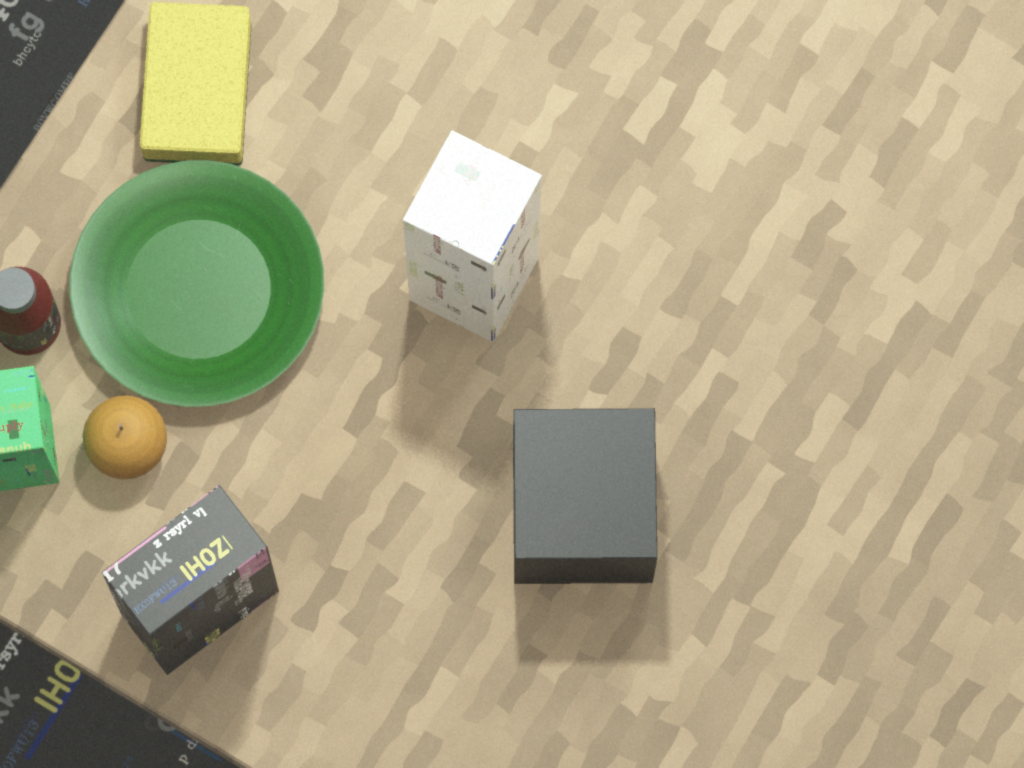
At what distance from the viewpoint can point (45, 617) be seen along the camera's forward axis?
3.004 meters

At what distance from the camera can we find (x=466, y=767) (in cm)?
298.0

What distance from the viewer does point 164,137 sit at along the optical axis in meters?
3.053

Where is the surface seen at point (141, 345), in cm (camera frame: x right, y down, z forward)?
(-26.9, -2.8, 304.5)

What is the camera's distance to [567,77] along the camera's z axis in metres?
3.102

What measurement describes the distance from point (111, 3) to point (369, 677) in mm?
1263

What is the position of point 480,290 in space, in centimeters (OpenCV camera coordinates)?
(-2.2, -6.5, 292.9)

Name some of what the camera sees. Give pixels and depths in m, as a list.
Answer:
- box (584, 496): 2.933 m
- bottle (27, 312): 2.973 m

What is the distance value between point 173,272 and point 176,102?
124 millimetres

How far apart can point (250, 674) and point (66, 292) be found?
31.4 cm

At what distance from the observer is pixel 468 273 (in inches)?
114.25

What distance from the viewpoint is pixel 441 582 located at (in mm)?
3011

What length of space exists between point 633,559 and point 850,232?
32.1cm

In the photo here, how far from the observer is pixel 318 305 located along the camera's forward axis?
9.964 ft

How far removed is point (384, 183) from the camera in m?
3.082
